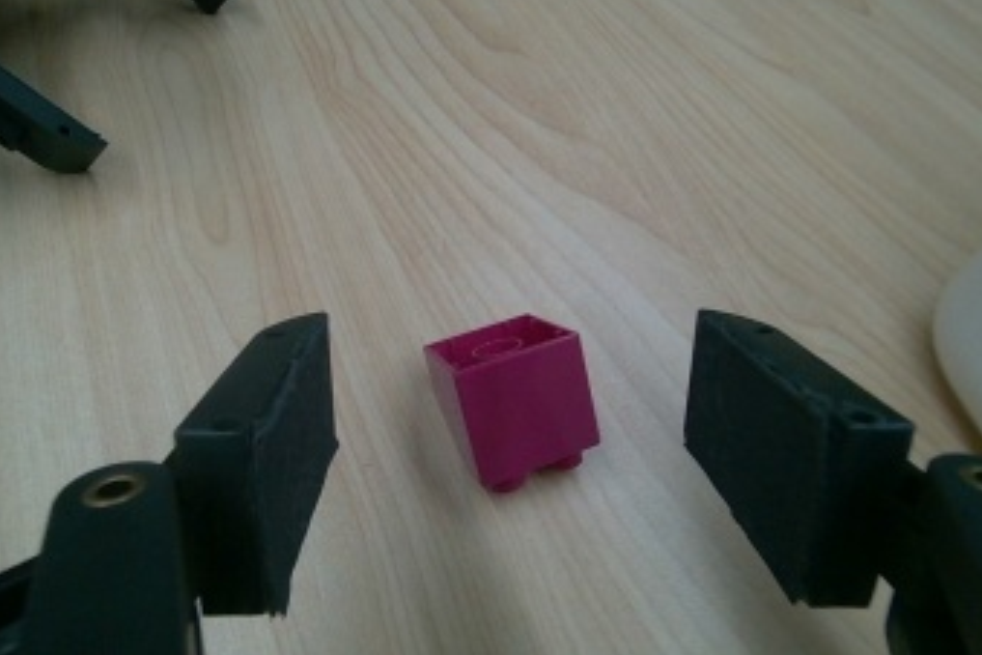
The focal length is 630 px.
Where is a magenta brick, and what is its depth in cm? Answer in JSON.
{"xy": [514, 401], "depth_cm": 14.3}
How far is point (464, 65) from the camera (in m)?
0.243
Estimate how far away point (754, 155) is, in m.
0.224
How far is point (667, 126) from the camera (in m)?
0.230
